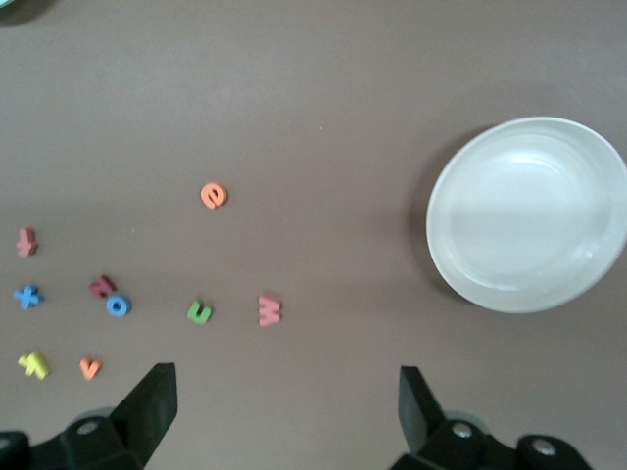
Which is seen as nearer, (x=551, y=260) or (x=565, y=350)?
(x=551, y=260)

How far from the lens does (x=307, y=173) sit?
15.78 inches

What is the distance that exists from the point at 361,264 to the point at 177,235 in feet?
0.689

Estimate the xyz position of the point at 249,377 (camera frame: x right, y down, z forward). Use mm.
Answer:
(-83, 176, 471)

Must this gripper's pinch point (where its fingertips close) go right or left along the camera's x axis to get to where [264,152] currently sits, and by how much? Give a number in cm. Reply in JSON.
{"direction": "left", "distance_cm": 4.4}

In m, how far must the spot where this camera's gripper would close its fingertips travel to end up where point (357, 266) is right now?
0.268

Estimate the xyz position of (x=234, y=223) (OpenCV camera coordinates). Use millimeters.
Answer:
(-90, -14, 420)

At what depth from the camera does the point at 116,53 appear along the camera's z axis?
0.382 metres

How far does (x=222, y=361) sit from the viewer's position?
0.467m

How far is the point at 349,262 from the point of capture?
1.390 feet

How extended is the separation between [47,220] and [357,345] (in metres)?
0.388

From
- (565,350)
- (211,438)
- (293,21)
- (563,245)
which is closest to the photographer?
(293,21)

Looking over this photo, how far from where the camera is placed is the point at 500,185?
387 mm

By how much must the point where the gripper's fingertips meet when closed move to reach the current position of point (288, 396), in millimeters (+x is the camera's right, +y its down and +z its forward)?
(-24, 140, 310)

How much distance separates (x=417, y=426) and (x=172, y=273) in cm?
37.8

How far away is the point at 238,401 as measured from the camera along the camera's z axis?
1.579ft

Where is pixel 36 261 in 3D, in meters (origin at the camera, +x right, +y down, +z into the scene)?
(-0.333, 0.030, 0.448)

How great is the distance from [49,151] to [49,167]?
0.73 inches

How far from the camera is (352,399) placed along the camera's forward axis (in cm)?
46.9

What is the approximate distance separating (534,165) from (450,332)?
20.2cm

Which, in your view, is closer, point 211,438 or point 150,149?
point 150,149

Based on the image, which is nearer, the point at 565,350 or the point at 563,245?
the point at 563,245

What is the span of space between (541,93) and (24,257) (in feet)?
1.954

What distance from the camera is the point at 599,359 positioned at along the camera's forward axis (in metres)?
0.433

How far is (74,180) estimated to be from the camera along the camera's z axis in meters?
0.419

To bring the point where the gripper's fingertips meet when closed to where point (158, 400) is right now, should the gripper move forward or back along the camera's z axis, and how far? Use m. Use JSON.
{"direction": "back", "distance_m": 0.031}

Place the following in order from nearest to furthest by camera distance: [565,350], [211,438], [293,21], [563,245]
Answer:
[293,21], [563,245], [565,350], [211,438]
